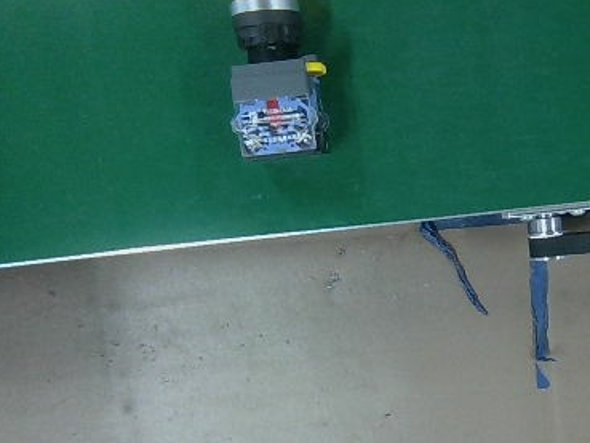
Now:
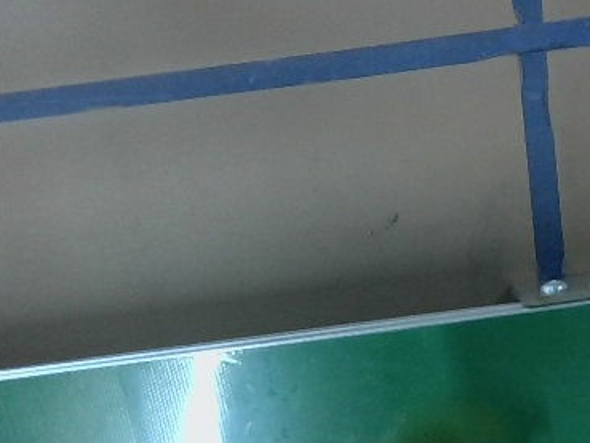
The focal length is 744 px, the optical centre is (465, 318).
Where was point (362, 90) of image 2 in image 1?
out of view
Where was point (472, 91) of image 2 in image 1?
out of view
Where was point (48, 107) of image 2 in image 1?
out of view
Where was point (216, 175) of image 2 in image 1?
out of view
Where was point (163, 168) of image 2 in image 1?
out of view
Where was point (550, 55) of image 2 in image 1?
out of view
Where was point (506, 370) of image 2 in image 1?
out of view
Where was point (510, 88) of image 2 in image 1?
out of view
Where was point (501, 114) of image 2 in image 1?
out of view
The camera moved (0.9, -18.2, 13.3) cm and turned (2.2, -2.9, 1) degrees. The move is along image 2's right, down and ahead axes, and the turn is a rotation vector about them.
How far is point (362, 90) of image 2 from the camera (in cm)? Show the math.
Match in image 1: out of view, so can't triangulate
Estimated depth ≈ 26.6 cm
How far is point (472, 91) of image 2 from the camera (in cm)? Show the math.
Match in image 1: out of view, so can't triangulate
Estimated depth ≈ 26.5 cm
